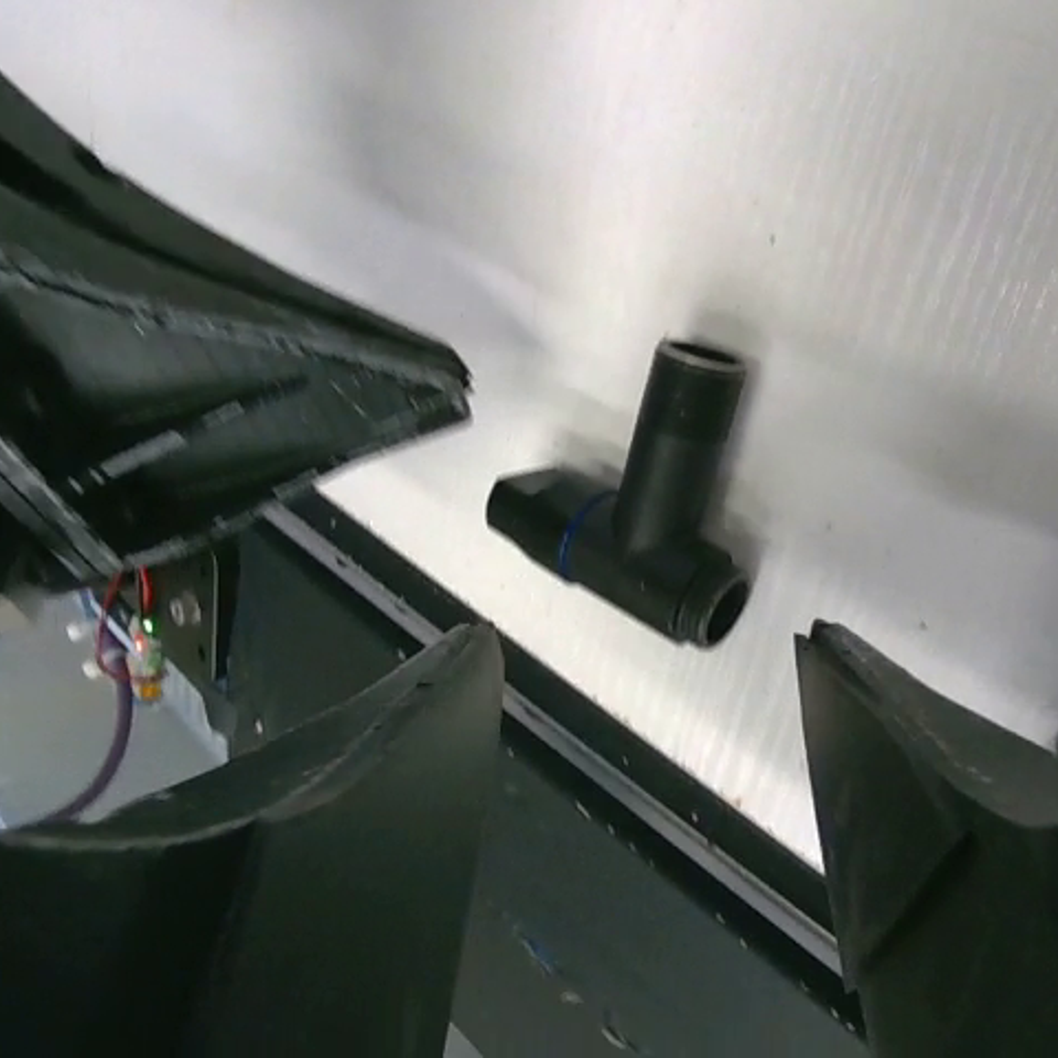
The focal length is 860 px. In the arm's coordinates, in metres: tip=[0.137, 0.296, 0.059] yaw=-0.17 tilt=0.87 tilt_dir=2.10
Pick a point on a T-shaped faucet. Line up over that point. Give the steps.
T-shaped faucet: at (644, 519)
Spot straight below the gripper: (795, 572)
Offset right in the image ≈ -0.026 m
Offset up in the image ≈ 0.012 m
Image right, in the arm's axes = (cos(yaw), sin(yaw)) = (cos(-0.17), sin(-0.17)) = (0.986, -0.169)
Image up, in the arm's axes = (-sin(yaw), cos(yaw)) = (0.169, 0.986)
Move = offset right · image right + offset up · image up = -0.026 · (0.986, -0.169) + 0.012 · (0.169, 0.986) = (-0.024, 0.016) m
New position = tip + move = (0.137, 0.296) + (-0.024, 0.016) = (0.113, 0.312) m
Length of the move = √((-0.024)² + 0.016²) = 0.029 m
Already lined up (within 0.02 m)? 0.029 ≥ 0.02, so no
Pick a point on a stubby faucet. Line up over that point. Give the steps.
Stubby faucet: at (673, 474)
Spot straight below the gripper: (795, 572)
Offset right in the image ≈ -0.020 m
Offset up in the image ≈ 0.022 m
Image right, in the arm's axes = (cos(yaw), sin(yaw)) = (cos(-0.17), sin(-0.17)) = (0.986, -0.169)
Image up, in the arm's axes = (-sin(yaw), cos(yaw)) = (0.169, 0.986)
Move = offset right · image right + offset up · image up = -0.020 · (0.986, -0.169) + 0.022 · (0.169, 0.986) = (-0.016, 0.025) m
New position = tip + move = (0.137, 0.296) + (-0.016, 0.025) = (0.121, 0.321) m
Length of the move = √((-0.016)² + 0.025²) = 0.030 m
Already lined up (within 0.02 m)? 0.030 ≥ 0.02, so no
